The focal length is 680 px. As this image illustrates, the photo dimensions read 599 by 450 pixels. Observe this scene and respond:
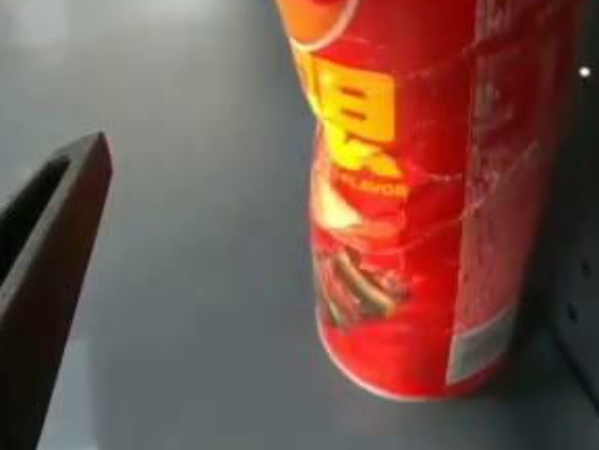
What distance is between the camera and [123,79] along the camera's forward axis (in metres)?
0.354

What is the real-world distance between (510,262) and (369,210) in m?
0.045

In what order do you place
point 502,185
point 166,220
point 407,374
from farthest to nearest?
point 166,220 > point 407,374 > point 502,185

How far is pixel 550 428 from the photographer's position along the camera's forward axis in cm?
23.1

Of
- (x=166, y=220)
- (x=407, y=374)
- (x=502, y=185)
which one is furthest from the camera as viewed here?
(x=166, y=220)

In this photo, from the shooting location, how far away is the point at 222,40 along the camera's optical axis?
0.365m

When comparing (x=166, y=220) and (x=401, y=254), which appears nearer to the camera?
(x=401, y=254)

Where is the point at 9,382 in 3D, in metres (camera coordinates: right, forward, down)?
(-0.035, 0.085, 0.019)

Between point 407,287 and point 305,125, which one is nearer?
point 407,287

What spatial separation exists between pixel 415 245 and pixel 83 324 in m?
0.168

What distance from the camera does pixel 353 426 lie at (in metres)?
0.242

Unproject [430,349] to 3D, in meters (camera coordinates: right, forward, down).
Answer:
(0.039, 0.201, 0.036)

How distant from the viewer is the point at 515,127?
13.9 cm

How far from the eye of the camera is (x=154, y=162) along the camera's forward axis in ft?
1.049

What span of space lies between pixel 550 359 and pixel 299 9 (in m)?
0.174

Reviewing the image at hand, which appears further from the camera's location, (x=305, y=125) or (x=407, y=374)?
(x=305, y=125)

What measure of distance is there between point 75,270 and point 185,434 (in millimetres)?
158

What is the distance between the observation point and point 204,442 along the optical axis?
248 mm

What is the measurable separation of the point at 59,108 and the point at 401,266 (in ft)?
0.782

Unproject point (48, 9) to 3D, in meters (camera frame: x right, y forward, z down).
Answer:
(-0.148, 0.397, -0.128)

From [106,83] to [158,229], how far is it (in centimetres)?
10.0

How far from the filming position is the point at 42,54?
37.1cm

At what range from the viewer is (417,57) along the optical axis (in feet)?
0.398
